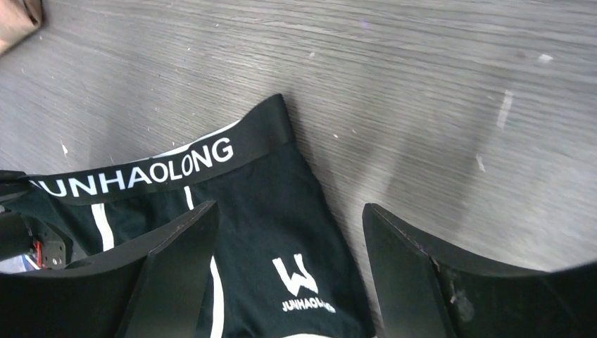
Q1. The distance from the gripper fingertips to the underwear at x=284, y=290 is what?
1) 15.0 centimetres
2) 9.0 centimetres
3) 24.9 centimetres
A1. 2) 9.0 centimetres

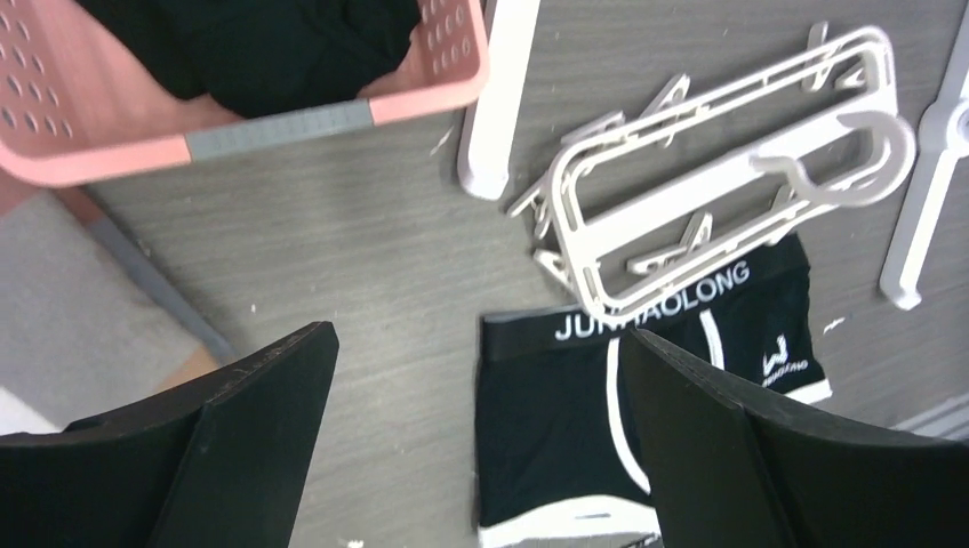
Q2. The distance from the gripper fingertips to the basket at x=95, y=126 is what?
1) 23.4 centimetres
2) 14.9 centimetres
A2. 1) 23.4 centimetres

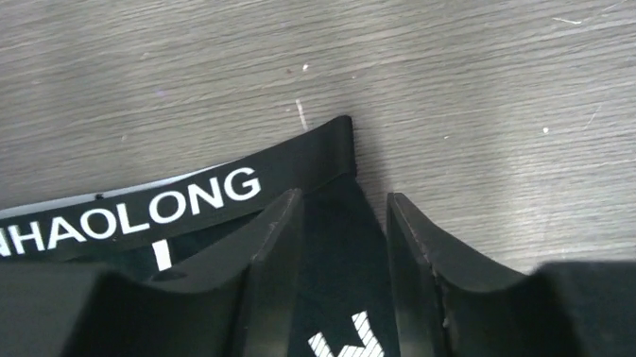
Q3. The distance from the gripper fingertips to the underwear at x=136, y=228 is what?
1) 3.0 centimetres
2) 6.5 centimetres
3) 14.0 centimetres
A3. 3) 14.0 centimetres

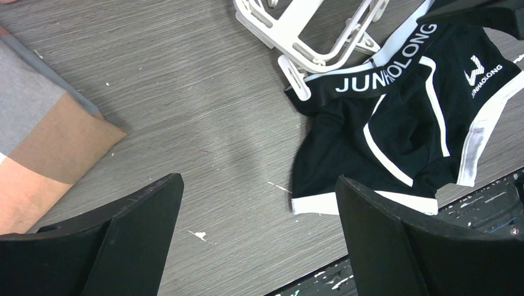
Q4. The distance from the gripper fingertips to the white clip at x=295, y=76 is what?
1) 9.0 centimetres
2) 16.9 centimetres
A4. 2) 16.9 centimetres

